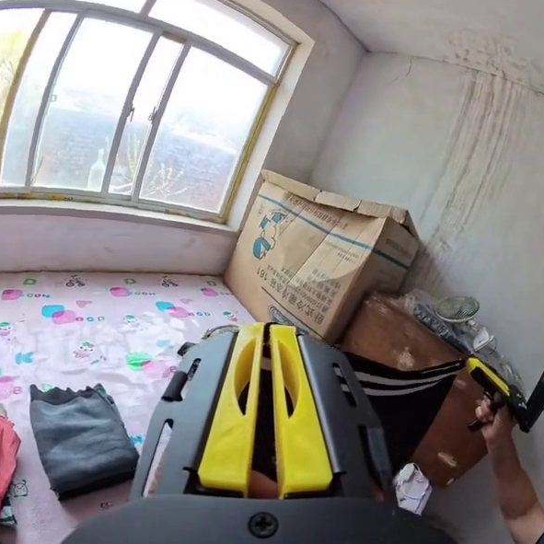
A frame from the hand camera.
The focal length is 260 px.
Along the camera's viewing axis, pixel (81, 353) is 1.06m out.
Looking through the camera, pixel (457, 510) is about 0.91m away.
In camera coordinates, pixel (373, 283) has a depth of 1.54m.
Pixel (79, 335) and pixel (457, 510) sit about 2.61m from each other.
